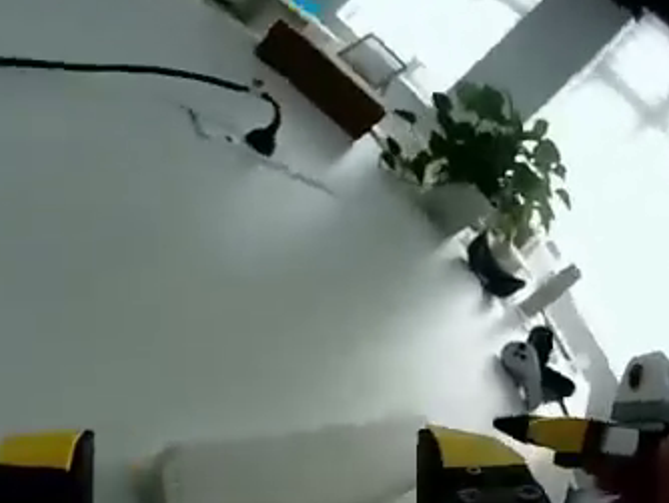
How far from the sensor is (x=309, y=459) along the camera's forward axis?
0.241 metres

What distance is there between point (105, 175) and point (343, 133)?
662 millimetres

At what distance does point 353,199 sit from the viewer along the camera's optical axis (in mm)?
623

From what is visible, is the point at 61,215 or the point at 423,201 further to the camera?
the point at 423,201

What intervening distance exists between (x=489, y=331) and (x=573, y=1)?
3053mm

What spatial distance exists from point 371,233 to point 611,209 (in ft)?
7.568

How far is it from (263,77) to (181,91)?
0.322 metres

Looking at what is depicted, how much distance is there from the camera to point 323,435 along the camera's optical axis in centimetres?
26.4

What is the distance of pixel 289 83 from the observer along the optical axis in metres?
0.835

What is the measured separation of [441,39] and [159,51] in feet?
11.082

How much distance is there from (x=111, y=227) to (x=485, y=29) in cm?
357.3

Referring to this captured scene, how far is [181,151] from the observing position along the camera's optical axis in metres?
0.354

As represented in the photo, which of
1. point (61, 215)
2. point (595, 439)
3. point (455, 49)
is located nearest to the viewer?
point (61, 215)

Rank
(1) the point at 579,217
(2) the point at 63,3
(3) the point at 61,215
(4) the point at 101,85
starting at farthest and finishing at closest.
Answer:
(1) the point at 579,217 > (2) the point at 63,3 > (4) the point at 101,85 > (3) the point at 61,215

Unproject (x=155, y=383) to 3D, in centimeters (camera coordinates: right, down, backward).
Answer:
(-9.1, 7.0, -19.8)

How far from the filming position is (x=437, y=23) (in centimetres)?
327.6

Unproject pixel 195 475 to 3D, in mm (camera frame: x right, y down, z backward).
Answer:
(-65, 112, -179)

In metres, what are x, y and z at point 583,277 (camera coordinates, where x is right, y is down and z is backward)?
(1.511, 0.163, -2.224)

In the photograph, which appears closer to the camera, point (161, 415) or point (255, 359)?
point (161, 415)

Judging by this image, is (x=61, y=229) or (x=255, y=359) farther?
(x=255, y=359)

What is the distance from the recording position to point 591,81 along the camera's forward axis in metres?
2.341

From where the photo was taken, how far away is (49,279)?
0.182 m

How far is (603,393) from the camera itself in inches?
76.83
